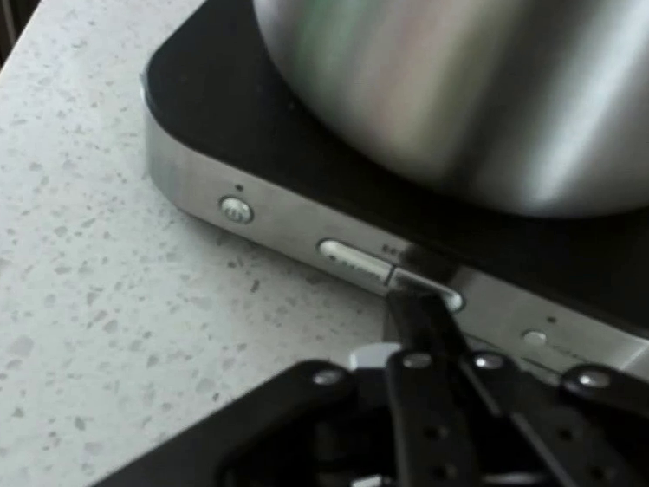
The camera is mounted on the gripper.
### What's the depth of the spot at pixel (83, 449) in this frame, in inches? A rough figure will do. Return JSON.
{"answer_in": 6}

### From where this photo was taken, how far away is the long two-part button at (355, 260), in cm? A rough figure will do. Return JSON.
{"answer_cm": 17}

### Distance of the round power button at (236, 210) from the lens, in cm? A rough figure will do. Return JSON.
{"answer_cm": 17}

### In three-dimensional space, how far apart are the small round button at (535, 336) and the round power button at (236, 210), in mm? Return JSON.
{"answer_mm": 86}

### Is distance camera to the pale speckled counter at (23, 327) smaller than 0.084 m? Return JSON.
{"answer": false}

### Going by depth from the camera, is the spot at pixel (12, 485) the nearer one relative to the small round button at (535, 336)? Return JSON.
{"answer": true}

